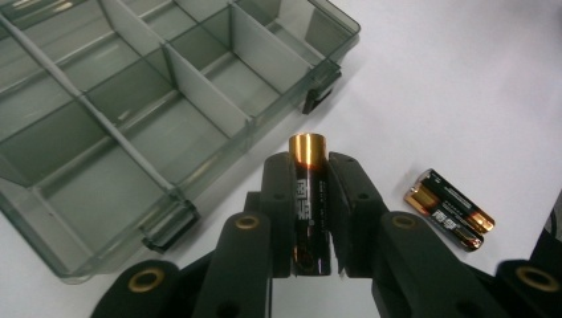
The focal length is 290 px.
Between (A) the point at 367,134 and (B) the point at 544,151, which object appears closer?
(A) the point at 367,134

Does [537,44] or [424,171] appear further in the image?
[537,44]

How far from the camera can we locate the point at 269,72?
18.8 centimetres

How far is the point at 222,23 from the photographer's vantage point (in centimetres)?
17.1

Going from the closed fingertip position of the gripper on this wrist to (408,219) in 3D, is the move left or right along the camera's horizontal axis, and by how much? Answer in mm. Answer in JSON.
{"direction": "right", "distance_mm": 22}

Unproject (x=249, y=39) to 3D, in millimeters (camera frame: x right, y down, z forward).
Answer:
(-20, -75, 178)

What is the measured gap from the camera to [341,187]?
0.081m

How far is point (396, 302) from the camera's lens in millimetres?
63

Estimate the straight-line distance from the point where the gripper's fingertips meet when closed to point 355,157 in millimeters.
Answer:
88

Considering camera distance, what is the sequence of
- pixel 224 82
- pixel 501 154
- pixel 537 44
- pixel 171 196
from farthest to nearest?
pixel 537 44, pixel 501 154, pixel 224 82, pixel 171 196

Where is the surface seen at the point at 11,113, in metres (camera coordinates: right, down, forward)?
(-0.152, -0.026, 0.161)

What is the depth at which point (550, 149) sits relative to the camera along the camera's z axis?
22.9 cm

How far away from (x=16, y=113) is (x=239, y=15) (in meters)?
0.138

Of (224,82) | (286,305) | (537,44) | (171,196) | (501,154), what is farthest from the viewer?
(537,44)

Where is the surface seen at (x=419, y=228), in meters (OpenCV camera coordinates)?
(0.032, 0.016, 0.066)

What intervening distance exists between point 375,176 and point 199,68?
136 mm

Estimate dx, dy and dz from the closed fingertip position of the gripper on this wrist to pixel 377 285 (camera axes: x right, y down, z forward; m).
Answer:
(0.015, 0.025, -0.040)

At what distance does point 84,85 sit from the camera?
17.5 centimetres

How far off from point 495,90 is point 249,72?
20.5cm

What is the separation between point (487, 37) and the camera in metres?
0.262

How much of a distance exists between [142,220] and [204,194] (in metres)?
0.050

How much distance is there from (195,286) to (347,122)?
0.162 metres

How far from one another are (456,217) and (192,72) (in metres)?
0.173

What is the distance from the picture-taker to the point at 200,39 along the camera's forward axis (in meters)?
0.167

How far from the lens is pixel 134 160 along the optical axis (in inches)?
6.30

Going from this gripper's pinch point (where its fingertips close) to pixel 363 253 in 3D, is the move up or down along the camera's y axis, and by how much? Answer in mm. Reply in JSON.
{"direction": "down", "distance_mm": 17}

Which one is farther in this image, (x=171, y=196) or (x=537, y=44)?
(x=537, y=44)
